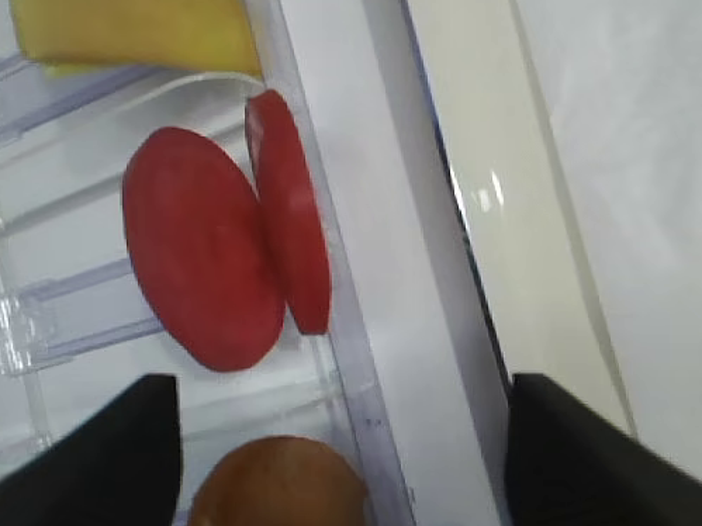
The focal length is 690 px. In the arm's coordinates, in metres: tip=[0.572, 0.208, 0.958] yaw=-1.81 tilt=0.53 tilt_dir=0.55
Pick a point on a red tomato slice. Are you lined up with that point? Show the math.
Red tomato slice: pixel (194, 231)
Spot straight below the gripper: (488, 338)
Offset right in the picture ≈ -0.085 m
Offset up in the picture ≈ 0.038 m
Picture right, in the arm's axes = (cos(yaw), sin(yaw)) = (cos(-1.81), sin(-1.81)) = (-0.237, -0.972)
Picture up, in the arm's axes = (-sin(yaw), cos(yaw)) = (0.972, -0.237)
Move = offset right × picture right + offset up × picture up = -0.085 × (-0.237, -0.972) + 0.038 × (0.972, -0.237) = (0.057, 0.074) m
New position = tip + move = (0.572, 0.208) + (0.057, 0.074) = (0.629, 0.282) m
Length of the move = √(0.057² + 0.074²) = 0.093 m
Lined up (within 0.02 m)? 0.093 ≥ 0.02, so no
